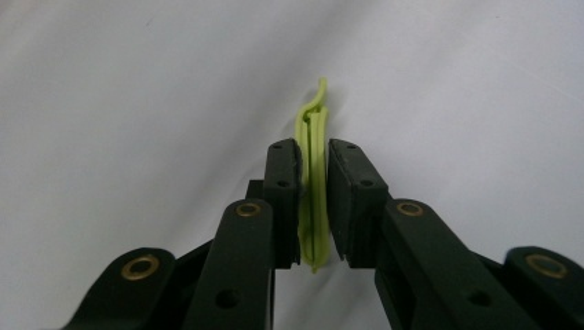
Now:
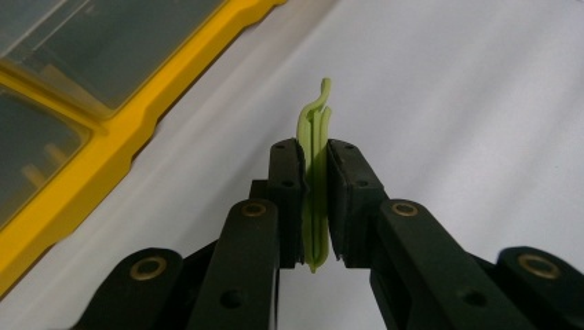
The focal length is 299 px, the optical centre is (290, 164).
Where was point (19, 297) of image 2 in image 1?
out of view
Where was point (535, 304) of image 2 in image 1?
on the gripper
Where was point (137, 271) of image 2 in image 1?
on the gripper
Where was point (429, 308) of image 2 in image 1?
on the gripper
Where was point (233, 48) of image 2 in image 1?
out of view
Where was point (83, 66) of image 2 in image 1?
out of view
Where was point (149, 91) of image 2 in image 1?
out of view
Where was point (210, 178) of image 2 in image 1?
[37, 61]
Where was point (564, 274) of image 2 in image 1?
on the gripper
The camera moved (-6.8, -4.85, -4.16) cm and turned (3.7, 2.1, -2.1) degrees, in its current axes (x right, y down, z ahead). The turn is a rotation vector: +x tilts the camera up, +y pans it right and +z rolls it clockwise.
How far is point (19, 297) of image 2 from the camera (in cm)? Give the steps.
Match in image 1: out of view, so can't triangulate
Estimated depth ≈ 15.6 cm
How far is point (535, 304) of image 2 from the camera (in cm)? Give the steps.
Match in image 1: it moves with the camera, so can't triangulate
Estimated depth ≈ 5.3 cm
